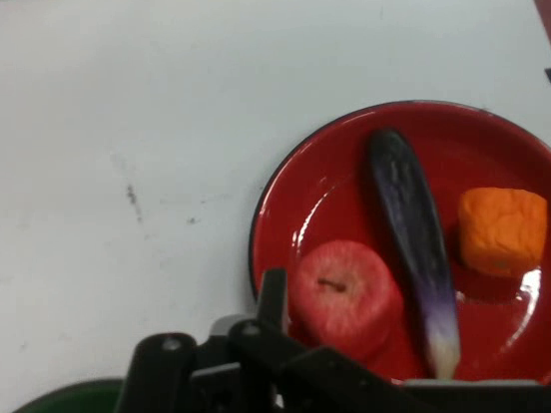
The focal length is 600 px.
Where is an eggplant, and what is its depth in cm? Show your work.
Pixel: (404, 193)
Endpoints: (386, 129), (456, 367)
Size in pixels = sqrt((456 - 386)**2 + (367 - 129)**2) = 248 px
True size ~ 18.6 cm
Depth = focal length * true size / size in pixels = 600 * 18.6 / 248 = 45.0 cm
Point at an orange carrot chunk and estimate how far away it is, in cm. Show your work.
Pixel: (502, 221)
Endpoints: (499, 276), (504, 188)
Size in pixels = sqrt((504 - 499)**2 + (276 - 188)**2) = 88 px
True size ~ 6.1 cm
Depth = focal length * true size / size in pixels = 600 * 6.1 / 88 = 41.6 cm
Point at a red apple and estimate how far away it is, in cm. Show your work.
Pixel: (344, 292)
Endpoints: (294, 271), (395, 321)
Size in pixels = sqrt((395 - 294)**2 + (321 - 271)**2) = 113 px
True size ~ 7.1 cm
Depth = focal length * true size / size in pixels = 600 * 7.1 / 113 = 37.7 cm
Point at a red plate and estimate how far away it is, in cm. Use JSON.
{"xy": [317, 200], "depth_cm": 47.8}
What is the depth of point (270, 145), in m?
0.517
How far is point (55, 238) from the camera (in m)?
0.489
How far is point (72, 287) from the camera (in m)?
0.464
